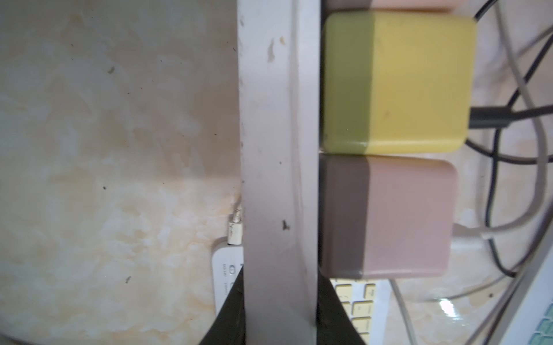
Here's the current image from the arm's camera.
<question>How far back from the lens is the white plug at (234,233)? In mm, please. Roughly is fine. Leave out the unit.</question>
<answer>145</answer>
<question>How far back from the lens is the white power strip at (278,179)? In mm, please. Roughly is fine. Leave out the unit.</question>
<answer>60</answer>
<question>How far back from the lens is the yellow adapter at (397,84)? In mm, please. Roughly is fine. Leave out the unit.</question>
<answer>63</answer>
<question>How far back from the lens is the surface at (67,103)? In mm, please. Roughly is fine. Leave out the unit.</question>
<answer>121</answer>
<question>How far back from the lens is the surface at (215,302)? In mm, please. Roughly is fine. Leave out the unit.</question>
<answer>158</answer>
<question>How far back from the lens is the surface at (135,228)? In mm, please. Roughly is fine. Leave out the unit.</question>
<answer>141</answer>
<question>At what distance from the camera does the surface at (146,241) appear? In mm, please. Roughly is fine. Leave out the unit.</question>
<answer>144</answer>
<question>How far apart are the yellow adapter at (397,84) and the white power strip at (278,179) in real space, point to point? In mm, please. Roughly is fine. Leave out the unit.</question>
<answer>48</answer>
